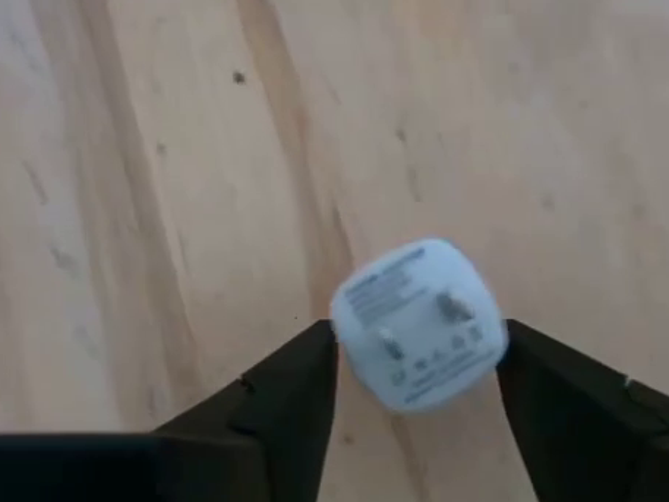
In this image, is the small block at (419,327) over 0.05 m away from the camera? yes
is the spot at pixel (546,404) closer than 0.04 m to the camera no
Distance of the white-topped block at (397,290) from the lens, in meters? 0.092
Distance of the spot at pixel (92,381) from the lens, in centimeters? 13.7
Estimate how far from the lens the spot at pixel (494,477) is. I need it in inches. 4.7
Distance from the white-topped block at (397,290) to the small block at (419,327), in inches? 0.3
